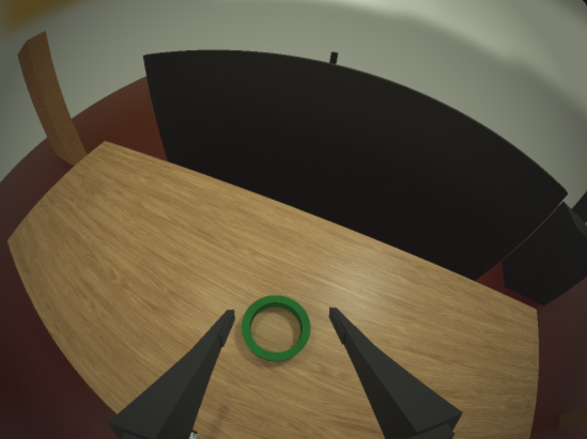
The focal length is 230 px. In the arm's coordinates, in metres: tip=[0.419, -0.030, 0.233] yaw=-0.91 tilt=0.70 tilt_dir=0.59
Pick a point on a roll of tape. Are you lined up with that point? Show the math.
Roll of tape: pixel (276, 303)
Spot straight below the gripper: (274, 347)
Offset right in the picture ~ 0.003 m
Offset up in the picture ~ 0.066 m
Picture right, in the arm's axes = (cos(yaw), sin(yaw)) = (cos(-0.91), sin(-0.91)) = (0.614, -0.790)
Picture up, in the arm's axes = (-sin(yaw), cos(yaw)) = (0.790, 0.614)
Move = offset right * picture right + offset up * picture up = 0.003 * (0.614, -0.790) + 0.066 * (0.790, 0.614) = (0.054, 0.038) m
New position = tip + move = (0.419, -0.030) + (0.054, 0.038) = (0.473, 0.008) m
Distance to move = sqrt(0.054**2 + 0.038**2) = 0.066 m
Lined up (within 0.02 m)? 0.066 >= 0.02, so no
